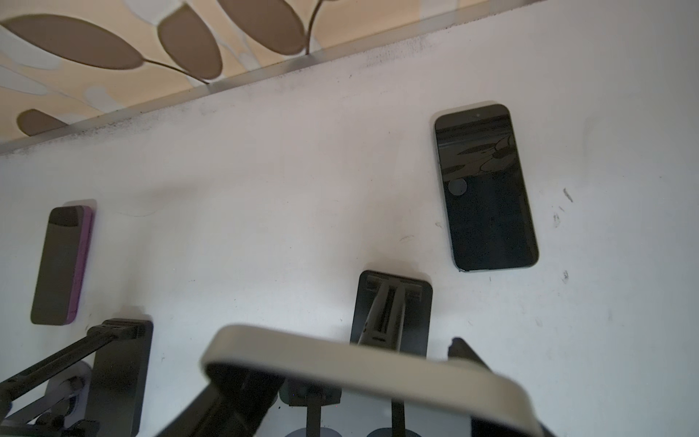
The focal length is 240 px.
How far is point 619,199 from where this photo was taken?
214 mm

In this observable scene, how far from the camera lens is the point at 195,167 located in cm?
32.1

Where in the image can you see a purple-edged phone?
(62, 264)

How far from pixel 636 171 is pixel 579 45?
129 millimetres

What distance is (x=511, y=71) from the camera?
10.08 inches

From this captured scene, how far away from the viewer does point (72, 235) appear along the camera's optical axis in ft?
1.088

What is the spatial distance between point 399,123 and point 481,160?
0.299ft

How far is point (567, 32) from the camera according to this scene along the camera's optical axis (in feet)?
0.826

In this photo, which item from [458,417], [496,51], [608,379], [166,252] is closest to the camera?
[458,417]

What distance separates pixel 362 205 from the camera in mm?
262

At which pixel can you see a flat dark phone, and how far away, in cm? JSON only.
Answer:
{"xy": [485, 189], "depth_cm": 23.3}

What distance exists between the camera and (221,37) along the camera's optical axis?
292 mm

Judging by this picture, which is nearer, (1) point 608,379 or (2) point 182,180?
(1) point 608,379

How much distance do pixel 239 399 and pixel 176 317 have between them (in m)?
0.291

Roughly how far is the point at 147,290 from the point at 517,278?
16.11 inches

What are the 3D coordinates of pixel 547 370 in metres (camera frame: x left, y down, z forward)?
(-0.159, 0.121, 0.203)

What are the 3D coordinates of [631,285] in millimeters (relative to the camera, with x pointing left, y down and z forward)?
(-227, 55, 201)

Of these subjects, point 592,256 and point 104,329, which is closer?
point 592,256

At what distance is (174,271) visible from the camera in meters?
0.297
